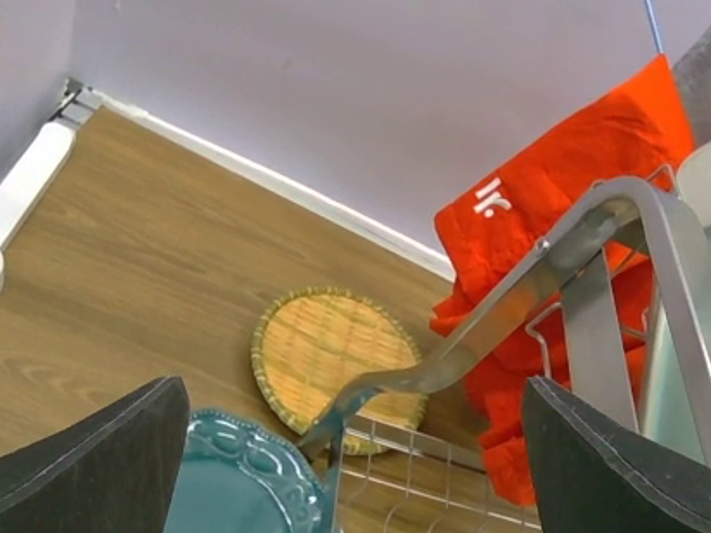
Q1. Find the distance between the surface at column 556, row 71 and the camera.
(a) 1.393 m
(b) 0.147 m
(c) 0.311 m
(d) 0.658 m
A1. d

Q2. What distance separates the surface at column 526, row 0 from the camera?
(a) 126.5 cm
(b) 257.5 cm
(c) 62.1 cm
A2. c

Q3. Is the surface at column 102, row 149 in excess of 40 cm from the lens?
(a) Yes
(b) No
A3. a

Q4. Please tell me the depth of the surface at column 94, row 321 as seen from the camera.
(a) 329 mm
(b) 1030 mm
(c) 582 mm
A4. c

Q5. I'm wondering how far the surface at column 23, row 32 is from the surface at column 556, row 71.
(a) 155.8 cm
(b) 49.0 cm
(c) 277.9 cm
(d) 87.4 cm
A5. b

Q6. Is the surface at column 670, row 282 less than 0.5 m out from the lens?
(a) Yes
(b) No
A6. a

